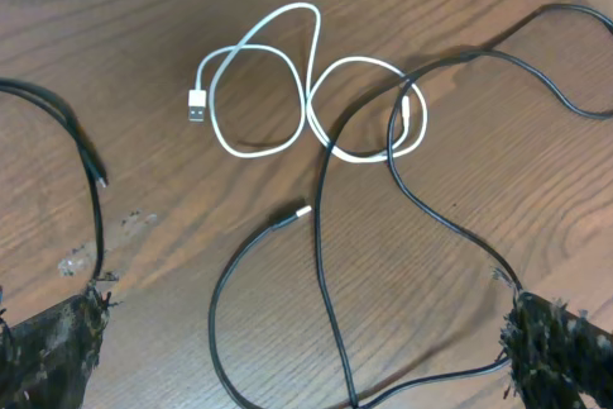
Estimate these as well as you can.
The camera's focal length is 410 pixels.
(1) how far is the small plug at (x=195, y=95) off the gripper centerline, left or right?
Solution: It's 8.5 centimeters left.
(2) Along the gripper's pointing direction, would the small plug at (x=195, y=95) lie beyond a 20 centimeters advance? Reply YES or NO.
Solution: YES
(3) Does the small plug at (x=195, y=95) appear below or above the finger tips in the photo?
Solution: In the photo, the small plug at (x=195, y=95) is above the finger tips.
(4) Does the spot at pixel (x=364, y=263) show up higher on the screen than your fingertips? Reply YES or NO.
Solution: YES.
